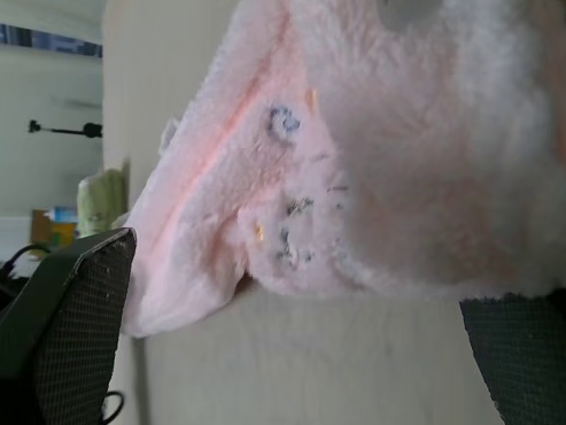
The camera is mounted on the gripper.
Between point column 289, row 134 and point column 128, row 242, what's closest to the camera?
=> The closer one is point column 128, row 242.
Find the depth of point column 297, row 407. [millimetres]
=> Approximately 166 millimeters.
Would point column 88, row 201 be more than 1000 millimeters from the camera in this shot? Yes or no?
=> no
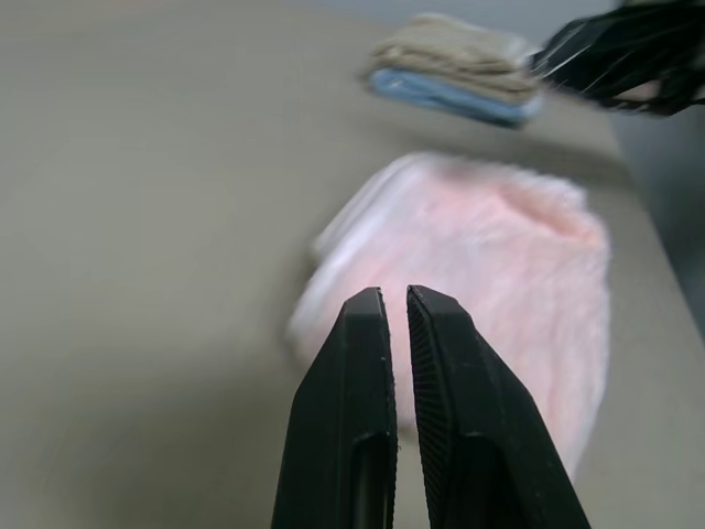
Between point column 514, row 400 and point column 250, row 320, what's closest to the camera?
=> The closer one is point column 514, row 400.
Find the depth of point column 447, row 386. [millimetres]
=> Approximately 65 millimeters.
Would point column 445, row 71 be more than 600 millimeters from the camera in this shot? Yes or no?
=> no
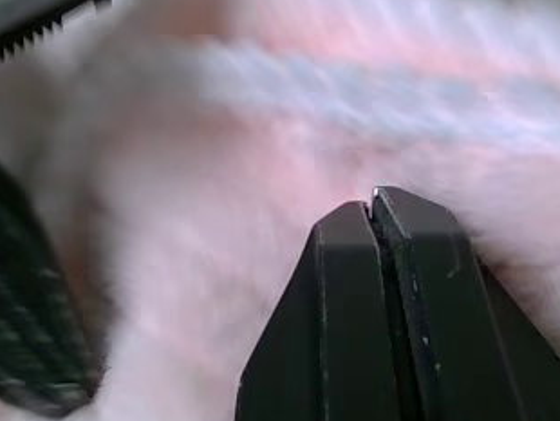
Between point column 448, row 365 and point column 201, row 293, what's closest to the camera?
=> The closer one is point column 448, row 365.
Find the depth of point column 123, row 344. [millimetres]
=> Approximately 110 millimeters.
Would point column 130, row 412 be more than 40 millimeters from the camera in this shot? Yes or no?
=> yes
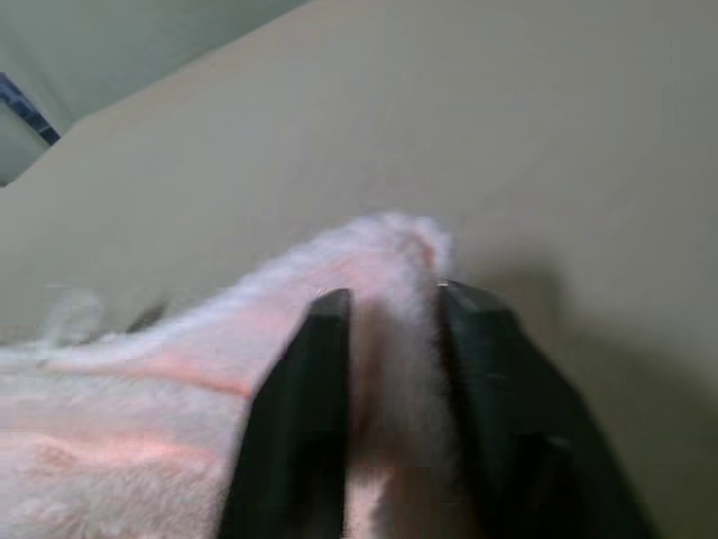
Between point column 433, row 273 and point column 472, row 316, what's closest to the camera?
=> The closer one is point column 472, row 316.
Find the depth of point column 517, row 331. [millimetres]
=> Approximately 75 millimeters.
Would point column 358, row 273 be more than 80 millimeters from the camera in this shot? Yes or no?
=> yes
